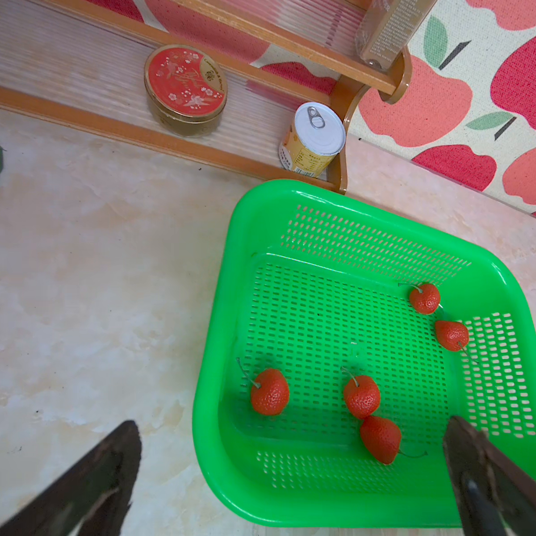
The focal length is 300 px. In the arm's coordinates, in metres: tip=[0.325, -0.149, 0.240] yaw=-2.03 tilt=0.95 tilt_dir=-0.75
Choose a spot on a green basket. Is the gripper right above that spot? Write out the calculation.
Green basket: pixel (217, 353)
Spot straight below the gripper: (217, 419)
Gap right in the picture ≈ -0.004 m
Gap up in the picture ≈ 0.042 m
Picture right, in the arm's axes = (cos(yaw), sin(yaw)) = (cos(-2.03), sin(-2.03)) = (-0.443, -0.896)
Picture up, in the arm's axes = (-sin(yaw), cos(yaw)) = (0.896, -0.443)
Move = gap right × picture right + gap up × picture up = -0.004 × (-0.443, -0.896) + 0.042 × (0.896, -0.443) = (0.039, -0.015) m
Goal = tip + move = (0.325, -0.149) + (0.039, -0.015) = (0.364, -0.164) m
Length of the move = √(0.039² + (-0.015)²) = 0.042 m
Lined up (within 0.02 m)? 0.042 ≥ 0.02, so no
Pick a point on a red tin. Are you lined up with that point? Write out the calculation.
Red tin: pixel (185, 88)
Spot straight below the gripper: (217, 419)
Gap right in the picture ≈ -0.062 m
Gap up in the picture ≈ 0.338 m
Picture right, in the arm's axes = (cos(yaw), sin(yaw)) = (cos(-2.03), sin(-2.03)) = (-0.443, -0.896)
Picture up, in the arm's axes = (-sin(yaw), cos(yaw)) = (0.896, -0.443)
Move = gap right × picture right + gap up × picture up = -0.062 × (-0.443, -0.896) + 0.338 × (0.896, -0.443) = (0.330, -0.094) m
Goal = tip + move = (0.325, -0.149) + (0.330, -0.094) = (0.655, -0.243) m
Length of the move = √(0.330² + (-0.094)²) = 0.343 m
Lined up (within 0.02 m)? 0.343 ≥ 0.02, so no
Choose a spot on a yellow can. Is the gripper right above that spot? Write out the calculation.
Yellow can: pixel (312, 139)
Spot straight below the gripper: (217, 419)
Gap right in the picture ≈ 0.097 m
Gap up in the picture ≈ 0.301 m
Picture right, in the arm's axes = (cos(yaw), sin(yaw)) = (cos(-2.03), sin(-2.03)) = (-0.443, -0.896)
Picture up, in the arm's axes = (-sin(yaw), cos(yaw)) = (0.896, -0.443)
Move = gap right × picture right + gap up × picture up = 0.097 × (-0.443, -0.896) + 0.301 × (0.896, -0.443) = (0.227, -0.220) m
Goal = tip + move = (0.325, -0.149) + (0.227, -0.220) = (0.552, -0.369) m
Length of the move = √(0.227² + (-0.220)²) = 0.316 m
Lined up (within 0.02 m)? 0.316 ≥ 0.02, so no
